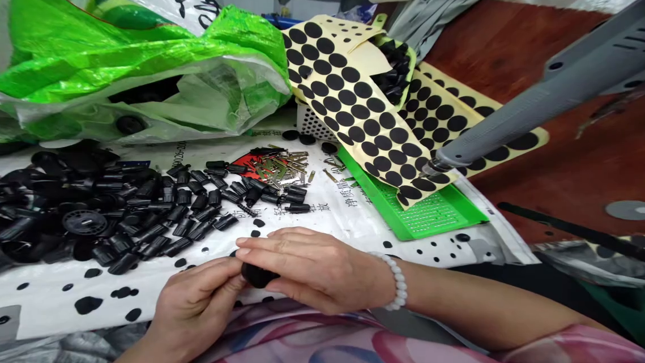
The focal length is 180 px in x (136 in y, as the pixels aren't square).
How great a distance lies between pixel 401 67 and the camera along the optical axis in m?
0.388

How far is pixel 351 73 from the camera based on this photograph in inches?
13.21

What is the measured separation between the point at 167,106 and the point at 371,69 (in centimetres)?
35.7

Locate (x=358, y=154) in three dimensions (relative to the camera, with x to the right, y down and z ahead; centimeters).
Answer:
(6.0, -6.1, 32.5)

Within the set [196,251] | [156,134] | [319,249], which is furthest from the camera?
[156,134]

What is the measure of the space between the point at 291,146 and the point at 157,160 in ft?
0.840

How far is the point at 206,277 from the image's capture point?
0.412ft

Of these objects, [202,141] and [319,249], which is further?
[202,141]

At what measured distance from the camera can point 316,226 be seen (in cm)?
26.5

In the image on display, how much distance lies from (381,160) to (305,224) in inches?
8.03

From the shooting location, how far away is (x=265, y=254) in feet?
0.443

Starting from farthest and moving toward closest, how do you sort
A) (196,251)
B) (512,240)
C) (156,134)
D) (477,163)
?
(477,163), (512,240), (156,134), (196,251)

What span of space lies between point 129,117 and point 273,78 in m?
0.246

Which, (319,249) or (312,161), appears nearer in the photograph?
(319,249)

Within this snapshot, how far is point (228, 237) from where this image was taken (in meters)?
0.219

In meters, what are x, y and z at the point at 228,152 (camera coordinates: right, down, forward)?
(-0.186, -0.076, 0.326)

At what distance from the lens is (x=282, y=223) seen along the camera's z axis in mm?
256

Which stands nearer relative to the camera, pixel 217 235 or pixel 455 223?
pixel 217 235

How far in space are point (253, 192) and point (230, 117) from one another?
16.5 cm

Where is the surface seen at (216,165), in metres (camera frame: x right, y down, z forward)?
(-0.186, -0.038, 0.283)

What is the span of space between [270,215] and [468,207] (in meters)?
0.332

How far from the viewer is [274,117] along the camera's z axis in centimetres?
43.6

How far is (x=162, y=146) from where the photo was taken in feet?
0.958
